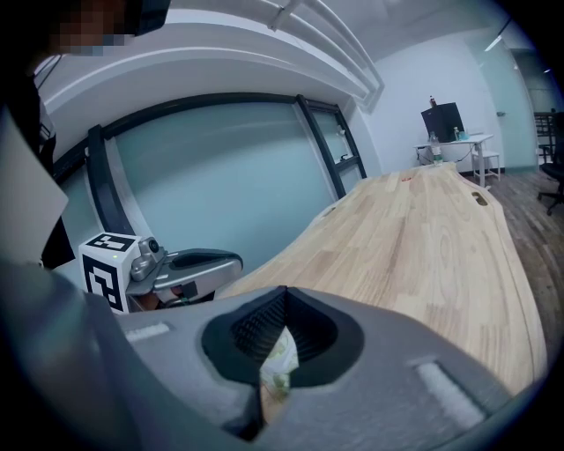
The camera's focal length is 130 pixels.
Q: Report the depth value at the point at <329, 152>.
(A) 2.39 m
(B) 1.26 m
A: (B) 1.26 m
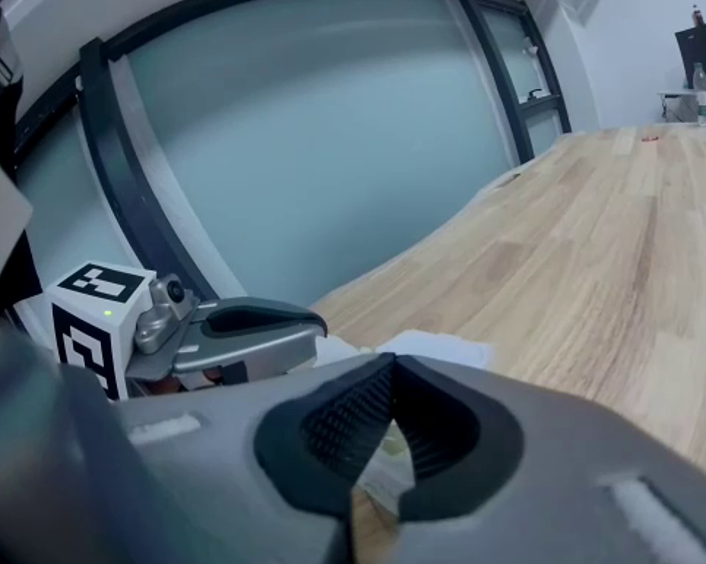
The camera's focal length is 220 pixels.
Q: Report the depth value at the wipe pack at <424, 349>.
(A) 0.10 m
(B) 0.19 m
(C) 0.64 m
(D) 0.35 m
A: (B) 0.19 m
